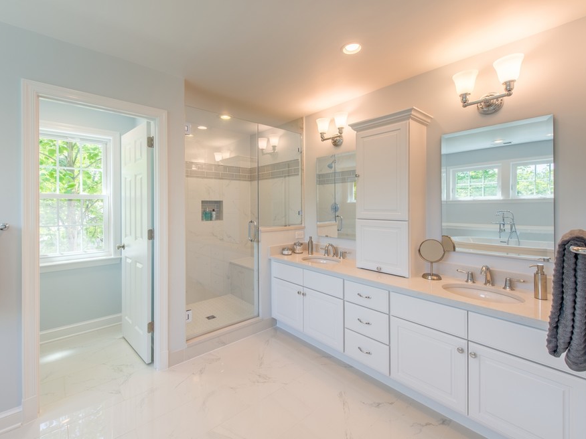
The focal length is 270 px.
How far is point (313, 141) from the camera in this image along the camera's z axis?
324 centimetres

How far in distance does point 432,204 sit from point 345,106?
136cm

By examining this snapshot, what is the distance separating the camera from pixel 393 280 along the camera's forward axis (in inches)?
81.3

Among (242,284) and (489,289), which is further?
(242,284)

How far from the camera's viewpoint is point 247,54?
6.49 feet

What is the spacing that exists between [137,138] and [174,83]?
601 mm

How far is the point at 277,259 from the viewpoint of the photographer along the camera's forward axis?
2.96 m

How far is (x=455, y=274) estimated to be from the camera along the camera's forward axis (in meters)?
2.13

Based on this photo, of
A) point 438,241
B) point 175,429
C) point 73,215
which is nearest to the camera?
point 175,429

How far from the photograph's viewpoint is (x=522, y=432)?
146 centimetres

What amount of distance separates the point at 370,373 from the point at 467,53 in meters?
2.54

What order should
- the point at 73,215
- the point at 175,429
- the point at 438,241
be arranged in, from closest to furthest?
the point at 175,429 < the point at 438,241 < the point at 73,215

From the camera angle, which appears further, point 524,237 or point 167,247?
point 167,247

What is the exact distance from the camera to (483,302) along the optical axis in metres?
1.64

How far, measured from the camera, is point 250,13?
5.12 ft

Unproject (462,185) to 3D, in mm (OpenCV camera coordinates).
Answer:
(1253, -255, 2082)

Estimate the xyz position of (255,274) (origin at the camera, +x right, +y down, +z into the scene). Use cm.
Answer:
(-43, 62, 308)

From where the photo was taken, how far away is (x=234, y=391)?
79.8 inches

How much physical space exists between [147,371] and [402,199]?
8.25 ft

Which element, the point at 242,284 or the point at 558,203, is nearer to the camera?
the point at 558,203

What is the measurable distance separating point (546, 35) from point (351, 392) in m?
2.71

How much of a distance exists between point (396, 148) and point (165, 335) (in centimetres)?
244

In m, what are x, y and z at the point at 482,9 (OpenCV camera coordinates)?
(1.06, -1.17, 1.57)
